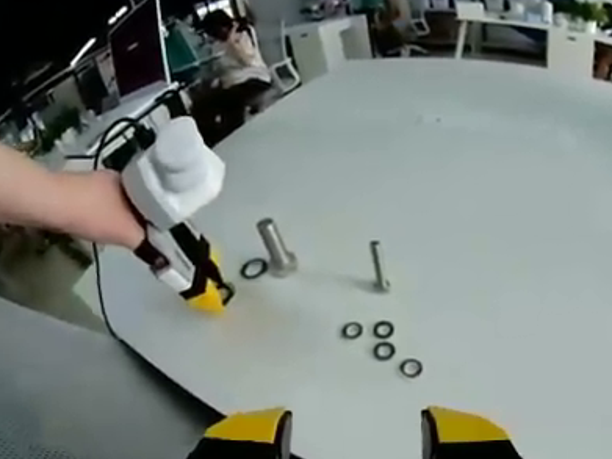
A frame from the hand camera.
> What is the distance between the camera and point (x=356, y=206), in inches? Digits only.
17.1
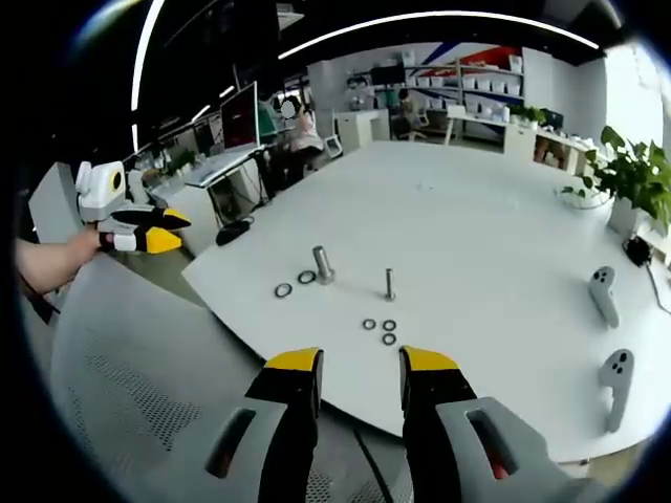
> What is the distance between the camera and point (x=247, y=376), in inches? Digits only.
10.2
